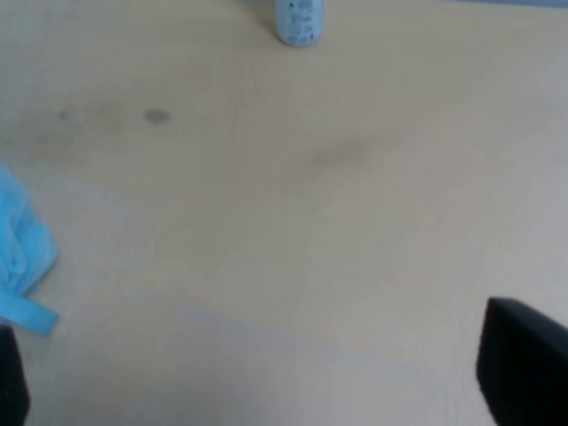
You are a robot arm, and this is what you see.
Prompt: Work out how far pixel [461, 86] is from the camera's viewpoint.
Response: Close to 0.524 m.

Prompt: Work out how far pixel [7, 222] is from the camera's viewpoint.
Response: Close to 0.351 m.

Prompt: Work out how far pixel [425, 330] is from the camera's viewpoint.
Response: Close to 0.383 m.

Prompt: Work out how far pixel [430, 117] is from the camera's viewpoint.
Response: Close to 0.502 m.

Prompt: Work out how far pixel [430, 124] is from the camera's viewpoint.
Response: Close to 0.497 m.

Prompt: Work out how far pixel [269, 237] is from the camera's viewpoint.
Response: Close to 0.432 m.

